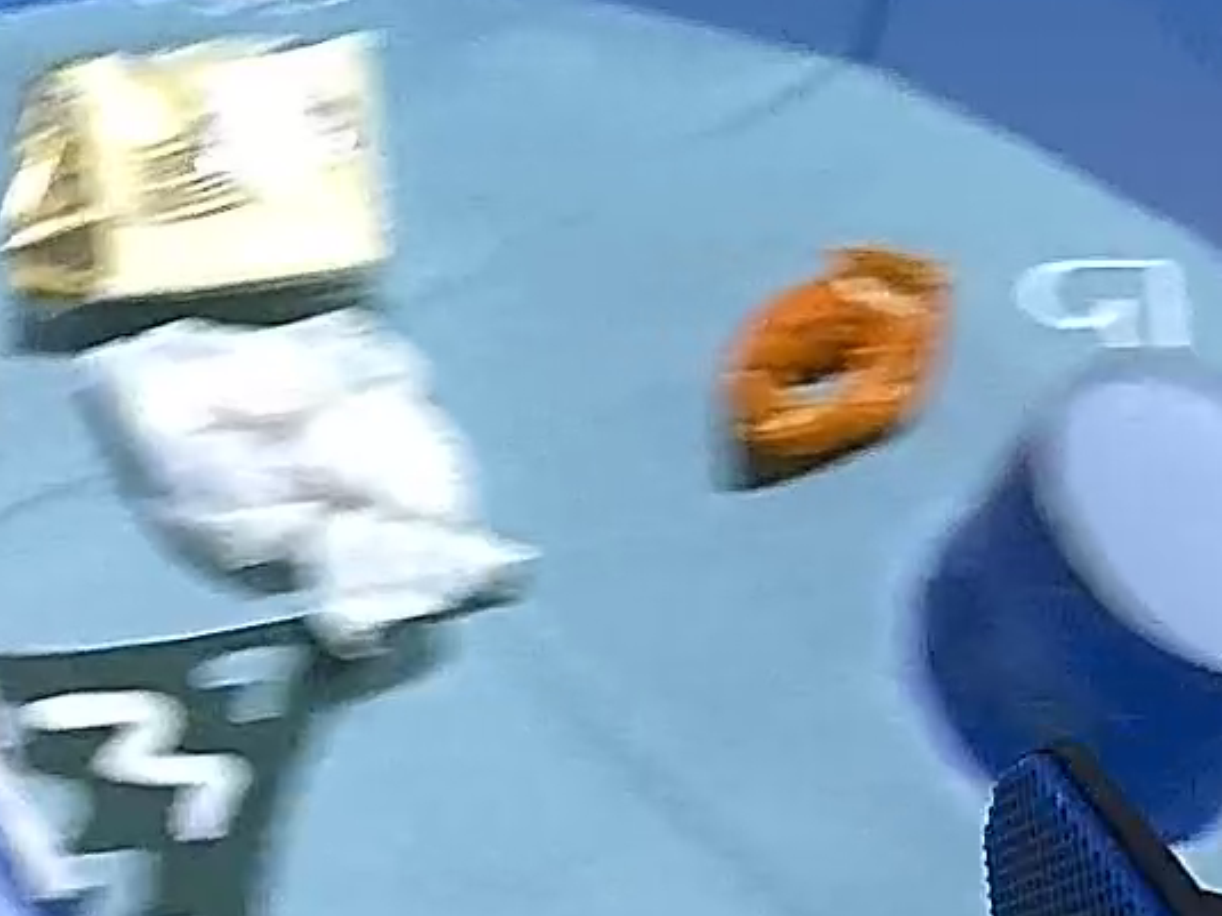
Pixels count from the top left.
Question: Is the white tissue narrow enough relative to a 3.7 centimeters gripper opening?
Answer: no

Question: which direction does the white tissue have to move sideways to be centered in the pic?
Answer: right

